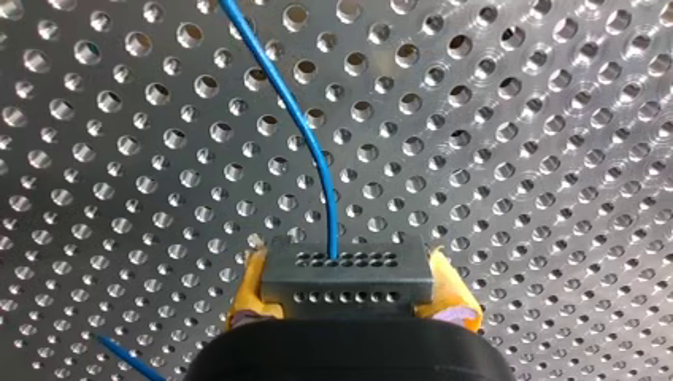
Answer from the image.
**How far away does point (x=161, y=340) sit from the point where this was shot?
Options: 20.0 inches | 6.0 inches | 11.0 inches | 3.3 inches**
11.0 inches

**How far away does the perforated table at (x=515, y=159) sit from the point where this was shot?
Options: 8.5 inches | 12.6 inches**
8.5 inches

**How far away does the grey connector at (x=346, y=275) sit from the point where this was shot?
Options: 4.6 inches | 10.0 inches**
4.6 inches

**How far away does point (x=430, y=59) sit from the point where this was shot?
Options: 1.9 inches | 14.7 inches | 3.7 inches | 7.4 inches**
7.4 inches

